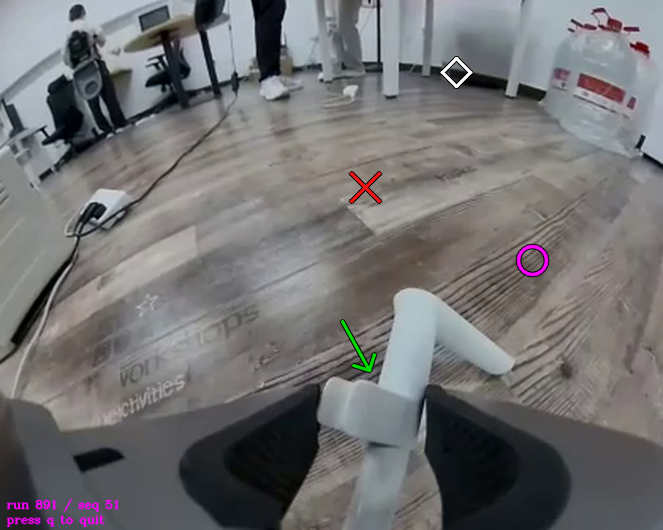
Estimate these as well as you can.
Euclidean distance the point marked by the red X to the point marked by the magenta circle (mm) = 264
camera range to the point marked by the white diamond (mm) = 1572
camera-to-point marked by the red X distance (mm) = 375
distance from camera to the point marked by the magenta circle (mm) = 224
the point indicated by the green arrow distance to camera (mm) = 180
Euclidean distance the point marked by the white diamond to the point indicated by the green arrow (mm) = 2467
